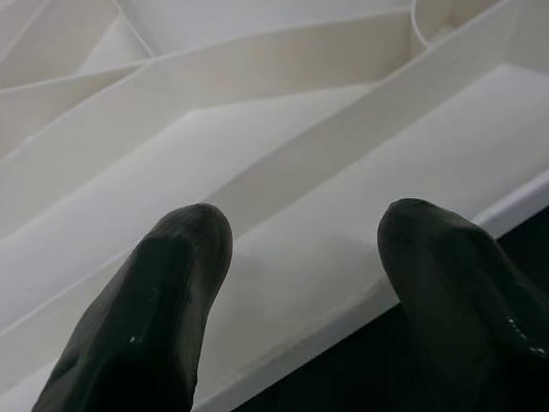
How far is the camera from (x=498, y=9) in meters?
0.131

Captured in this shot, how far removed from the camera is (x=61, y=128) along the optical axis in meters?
0.171

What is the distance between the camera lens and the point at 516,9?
0.130 m

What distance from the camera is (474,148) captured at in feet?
0.435

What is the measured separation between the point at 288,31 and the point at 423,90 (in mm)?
55

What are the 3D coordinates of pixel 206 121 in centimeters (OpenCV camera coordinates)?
(-2.9, -3.6, 17.6)

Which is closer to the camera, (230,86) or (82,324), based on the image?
(82,324)

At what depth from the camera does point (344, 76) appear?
0.157 meters

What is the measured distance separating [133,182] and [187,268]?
0.381 feet

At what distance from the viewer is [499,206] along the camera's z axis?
11.2cm

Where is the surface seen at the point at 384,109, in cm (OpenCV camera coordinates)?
(3.7, -3.2, 13.9)

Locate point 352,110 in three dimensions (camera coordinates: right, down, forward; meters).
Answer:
(0.026, -0.032, 0.138)

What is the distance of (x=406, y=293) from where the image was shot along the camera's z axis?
3.41 inches

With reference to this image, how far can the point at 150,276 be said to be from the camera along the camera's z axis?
65mm

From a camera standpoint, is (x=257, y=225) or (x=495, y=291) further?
(x=257, y=225)

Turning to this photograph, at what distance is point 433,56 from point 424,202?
6.7cm

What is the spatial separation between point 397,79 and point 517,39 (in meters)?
0.041

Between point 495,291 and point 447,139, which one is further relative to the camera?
point 447,139

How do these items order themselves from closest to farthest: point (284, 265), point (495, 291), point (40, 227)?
point (495, 291) → point (284, 265) → point (40, 227)

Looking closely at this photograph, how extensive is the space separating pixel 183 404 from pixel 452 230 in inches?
2.08

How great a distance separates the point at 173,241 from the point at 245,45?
112mm

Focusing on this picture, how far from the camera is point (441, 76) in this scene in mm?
138

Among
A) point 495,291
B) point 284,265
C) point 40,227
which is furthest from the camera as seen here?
point 40,227
